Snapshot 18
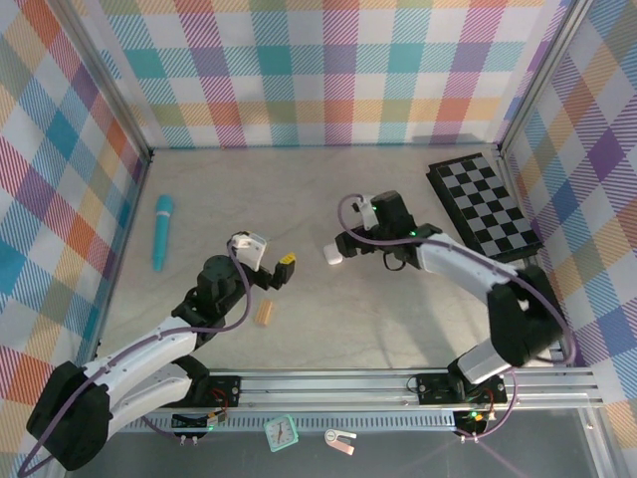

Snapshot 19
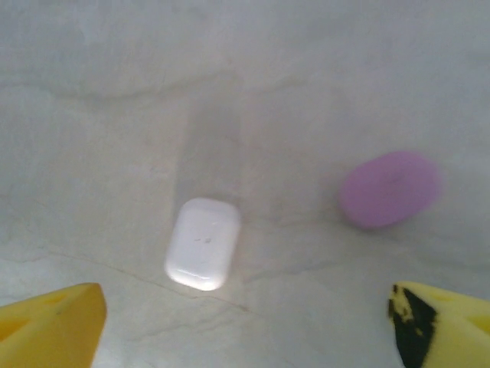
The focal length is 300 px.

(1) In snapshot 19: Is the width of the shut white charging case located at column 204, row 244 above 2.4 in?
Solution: No.
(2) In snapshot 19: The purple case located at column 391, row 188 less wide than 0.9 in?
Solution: No.
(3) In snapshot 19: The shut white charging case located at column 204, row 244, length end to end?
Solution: I'd put the shut white charging case located at column 204, row 244 at 2.4 in.
